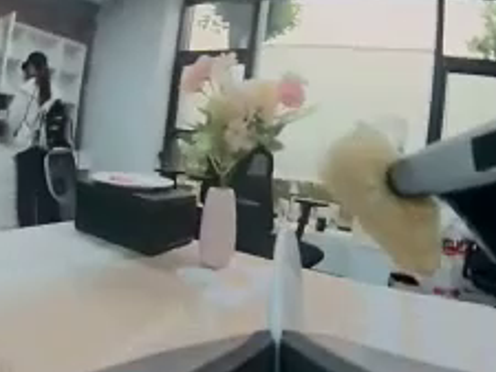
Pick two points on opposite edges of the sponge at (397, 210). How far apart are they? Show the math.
Real size ≈ 10.1 cm
Endpoints: (337, 138), (440, 262)
Size in pixels = √((440 - 337)² + (262 - 138)²) = 161 px
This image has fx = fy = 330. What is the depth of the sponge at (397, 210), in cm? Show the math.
Distance = focal length · real size / size in pixels = 330 · 10.1 / 161 = 20.7 cm
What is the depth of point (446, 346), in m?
0.33
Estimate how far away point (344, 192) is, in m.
0.21
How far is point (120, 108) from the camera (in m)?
3.15
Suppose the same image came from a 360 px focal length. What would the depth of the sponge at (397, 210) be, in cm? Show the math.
Distance = focal length · real size / size in pixels = 360 · 10.1 / 161 = 22.6 cm
